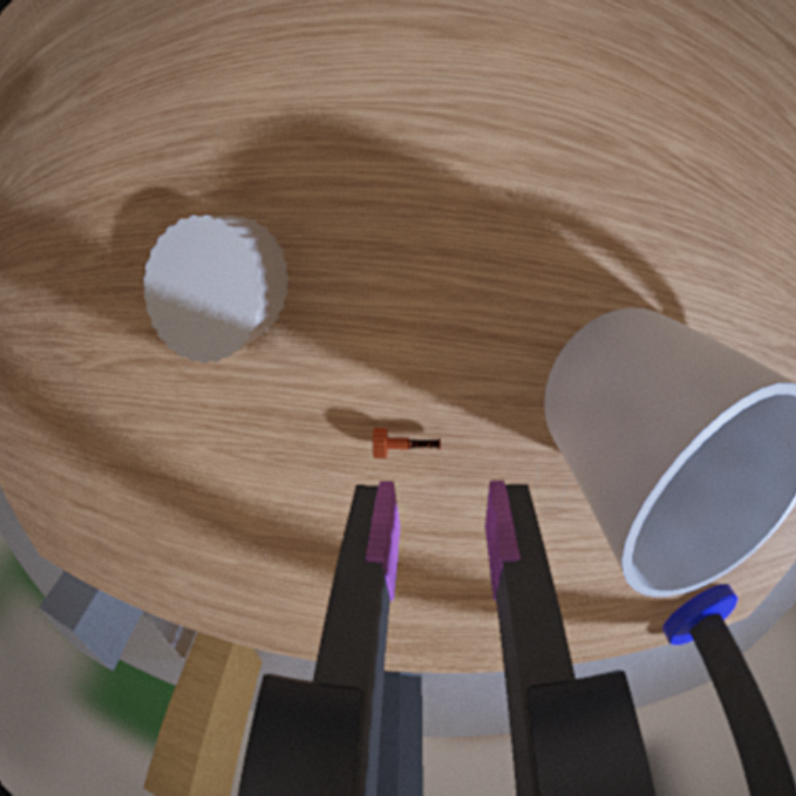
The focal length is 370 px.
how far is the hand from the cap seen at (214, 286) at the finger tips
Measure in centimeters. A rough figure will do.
11 cm
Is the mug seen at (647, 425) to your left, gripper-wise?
no
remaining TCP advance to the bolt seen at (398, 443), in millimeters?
48 mm
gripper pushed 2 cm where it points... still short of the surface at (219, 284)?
yes
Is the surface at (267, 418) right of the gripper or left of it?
left
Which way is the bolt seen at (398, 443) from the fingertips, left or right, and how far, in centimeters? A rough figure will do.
2 cm left
